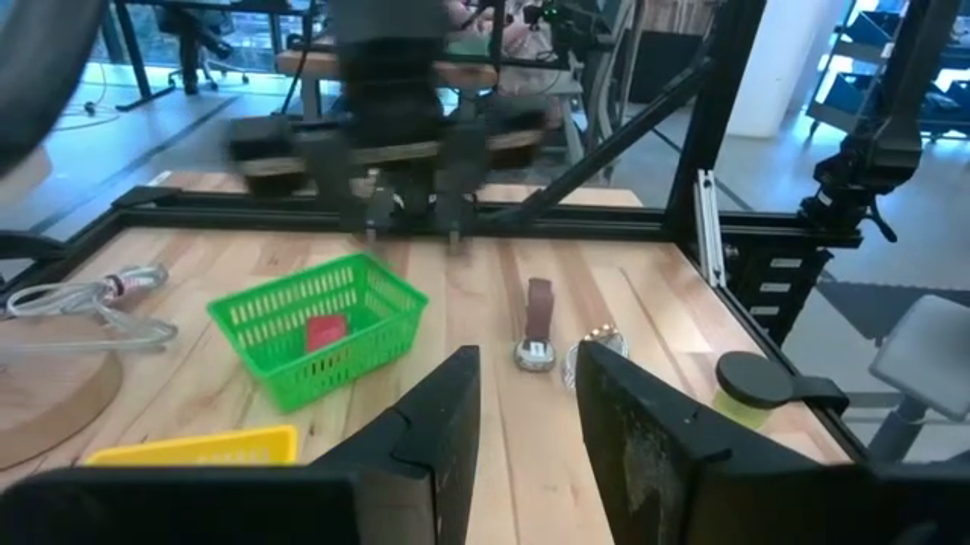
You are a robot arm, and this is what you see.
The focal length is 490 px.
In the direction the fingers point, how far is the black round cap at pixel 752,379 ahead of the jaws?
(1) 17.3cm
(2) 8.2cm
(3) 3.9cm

1

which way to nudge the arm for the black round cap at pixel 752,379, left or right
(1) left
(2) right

2

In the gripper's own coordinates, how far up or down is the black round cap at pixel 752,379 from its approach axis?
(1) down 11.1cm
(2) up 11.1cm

1

